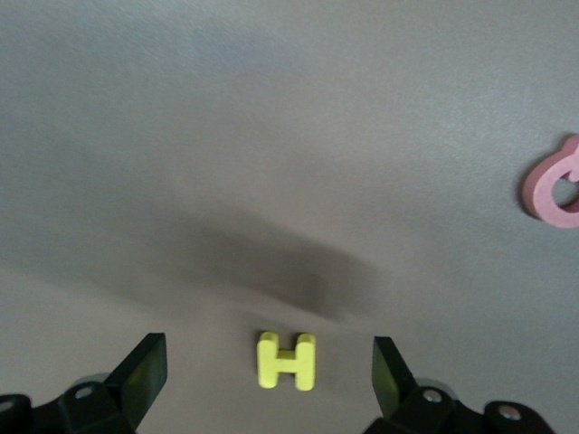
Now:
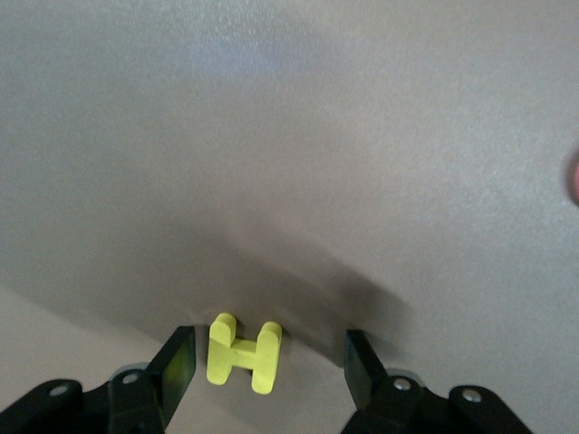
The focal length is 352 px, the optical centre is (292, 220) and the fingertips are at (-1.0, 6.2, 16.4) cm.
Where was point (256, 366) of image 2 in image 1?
[297, 370]
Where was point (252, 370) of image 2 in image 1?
[295, 373]
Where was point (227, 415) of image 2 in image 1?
[279, 411]
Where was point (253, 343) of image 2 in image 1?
[293, 352]
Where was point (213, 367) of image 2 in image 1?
[264, 375]
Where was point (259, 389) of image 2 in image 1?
[302, 387]
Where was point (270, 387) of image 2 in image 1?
[312, 385]
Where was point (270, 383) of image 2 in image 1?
[311, 382]
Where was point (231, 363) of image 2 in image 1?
[277, 370]
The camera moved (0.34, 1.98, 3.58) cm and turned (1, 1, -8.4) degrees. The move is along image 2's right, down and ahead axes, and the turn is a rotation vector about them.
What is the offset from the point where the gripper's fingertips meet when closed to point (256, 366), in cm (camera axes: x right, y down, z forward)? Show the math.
In image 1: (297, 370)
Lens distortion: small, but the shift is too small to rely on once the turn is undone
Estimated depth: about 14.3 cm
Right of the camera = (x - centre x) * depth / focal length = (256 - 292) * 14.3 / 352 = -1.5 cm
Down from the camera = (y - centre y) * depth / focal length = (366 - 220) * 14.3 / 352 = 5.9 cm
Offset = (right, down, depth) - fingertips = (-1.5, 5.9, 14.3) - (-1.0, 6.2, 16.4) = (-0.5, -0.3, -2.1) cm
Between the fingers? yes
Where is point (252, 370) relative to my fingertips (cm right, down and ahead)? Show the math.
In image 1: (295, 373)
Lens distortion: small
With the camera's turn undone = (295, 373) rotated by (-1, -1, 8.4) degrees = (266, 379)
Disparity in x = 266 - 252 = 14 px
Pixels from centre = 266 - 292 = -26 px
Depth = (focal length * move right - pixels from centre * move ahead) / disparity = (352 * 0.34 - (-26) * 3.58) / 14 = (119.68 - (-93.08)) / 14 = 212.76 / 14 = 15.2 cm
Right of the camera = (x - centre x) * depth / focal length = (252 - 292) * 15.2 / 352 = -1.7 cm
Down from the camera = (y - centre y) * depth / focal length = (370 - 220) * 15.2 / 352 = 6.5 cm
Offset = (right, down, depth) - fingertips = (-1.7, 6.5, 15.2) - (-1.0, 6.2, 16.4) = (-0.7, 0.3, -1.2) cm
Between the fingers? yes
